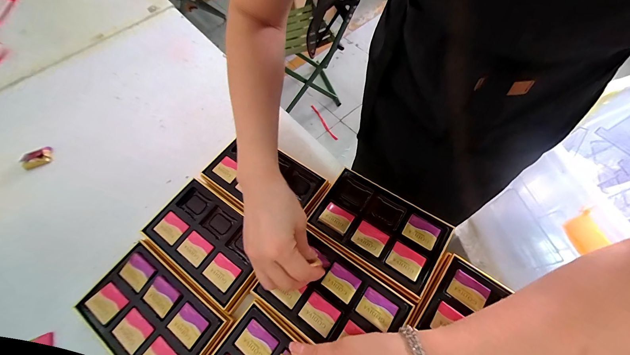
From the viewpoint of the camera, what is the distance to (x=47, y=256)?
46.8 cm

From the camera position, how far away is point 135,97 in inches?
20.32

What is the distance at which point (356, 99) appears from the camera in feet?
4.69

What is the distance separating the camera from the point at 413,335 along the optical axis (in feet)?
0.67

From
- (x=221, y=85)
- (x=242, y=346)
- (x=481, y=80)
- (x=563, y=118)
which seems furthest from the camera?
(x=221, y=85)

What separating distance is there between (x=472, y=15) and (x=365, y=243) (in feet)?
0.90

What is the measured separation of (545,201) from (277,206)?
602 mm

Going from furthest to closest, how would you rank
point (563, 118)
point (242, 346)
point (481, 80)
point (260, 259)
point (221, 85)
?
point (221, 85)
point (563, 118)
point (481, 80)
point (242, 346)
point (260, 259)

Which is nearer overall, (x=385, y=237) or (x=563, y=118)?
(x=385, y=237)

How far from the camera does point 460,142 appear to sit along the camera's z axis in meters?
0.41

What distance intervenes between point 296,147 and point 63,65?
608 mm

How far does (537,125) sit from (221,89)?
0.52 m

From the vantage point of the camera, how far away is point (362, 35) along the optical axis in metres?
1.66

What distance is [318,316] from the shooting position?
0.985 ft

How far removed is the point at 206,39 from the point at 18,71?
407 millimetres

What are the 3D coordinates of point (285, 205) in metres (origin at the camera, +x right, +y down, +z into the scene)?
(-0.030, 0.028, 0.265)

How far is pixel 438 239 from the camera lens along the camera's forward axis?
33.0 cm

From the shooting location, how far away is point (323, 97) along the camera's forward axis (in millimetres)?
1430

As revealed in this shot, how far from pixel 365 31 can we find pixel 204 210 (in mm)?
1680

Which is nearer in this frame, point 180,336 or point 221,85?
point 180,336

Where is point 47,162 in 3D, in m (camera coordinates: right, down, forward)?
(-0.464, -0.026, 0.459)

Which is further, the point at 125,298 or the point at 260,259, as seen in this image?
the point at 125,298

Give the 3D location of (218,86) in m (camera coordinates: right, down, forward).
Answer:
(-0.182, -0.173, 0.502)
